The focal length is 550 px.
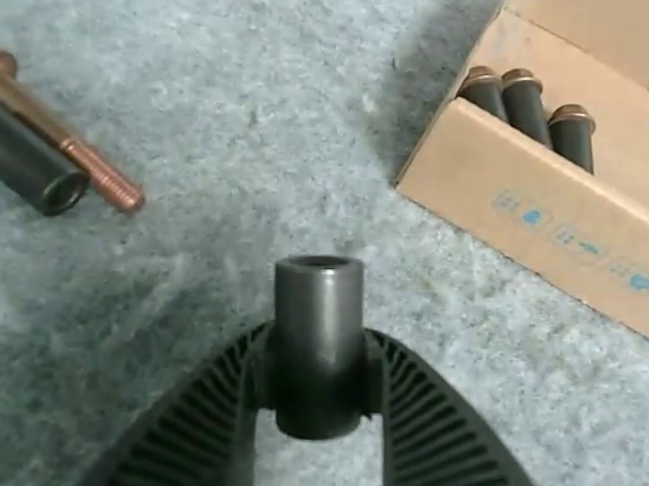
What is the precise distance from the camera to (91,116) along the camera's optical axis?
19.4cm

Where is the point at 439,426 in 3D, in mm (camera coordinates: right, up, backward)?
(20, -31, -93)

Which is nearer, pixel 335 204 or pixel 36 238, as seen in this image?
pixel 36 238

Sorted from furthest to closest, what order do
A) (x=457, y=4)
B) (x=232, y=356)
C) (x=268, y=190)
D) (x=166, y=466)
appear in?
(x=457, y=4)
(x=268, y=190)
(x=232, y=356)
(x=166, y=466)

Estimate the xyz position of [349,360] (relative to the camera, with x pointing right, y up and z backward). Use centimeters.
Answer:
(0.5, -2.4, -11.3)

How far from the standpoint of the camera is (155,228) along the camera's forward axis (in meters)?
0.18

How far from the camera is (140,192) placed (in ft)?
0.59

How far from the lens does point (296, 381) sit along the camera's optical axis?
111 millimetres

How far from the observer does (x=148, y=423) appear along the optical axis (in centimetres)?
9.0

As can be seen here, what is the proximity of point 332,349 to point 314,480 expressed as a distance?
6.5 centimetres

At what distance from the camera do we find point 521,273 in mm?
206

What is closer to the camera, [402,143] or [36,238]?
[36,238]

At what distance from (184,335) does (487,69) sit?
0.534ft

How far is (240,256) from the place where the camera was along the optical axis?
0.598ft

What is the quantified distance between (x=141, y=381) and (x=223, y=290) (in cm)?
3.6

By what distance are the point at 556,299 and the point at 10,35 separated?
222mm

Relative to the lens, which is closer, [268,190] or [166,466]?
[166,466]

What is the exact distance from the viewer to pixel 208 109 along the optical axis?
0.21 metres

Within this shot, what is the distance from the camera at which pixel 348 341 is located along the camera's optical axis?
112 mm

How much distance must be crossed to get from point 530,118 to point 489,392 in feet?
0.37

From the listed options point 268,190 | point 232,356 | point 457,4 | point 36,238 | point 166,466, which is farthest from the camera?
point 457,4

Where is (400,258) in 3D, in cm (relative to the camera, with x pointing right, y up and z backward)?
(2.8, -0.6, -19.7)

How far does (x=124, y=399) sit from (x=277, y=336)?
6.6cm
